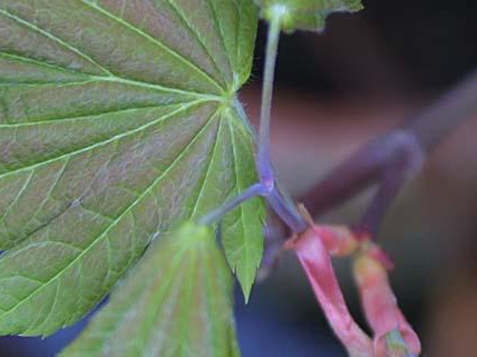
camera-to-leaf petiole at (268, 100) distance	17.4 cm
range to the reddish bud scale at (337, 306)	17.6 cm
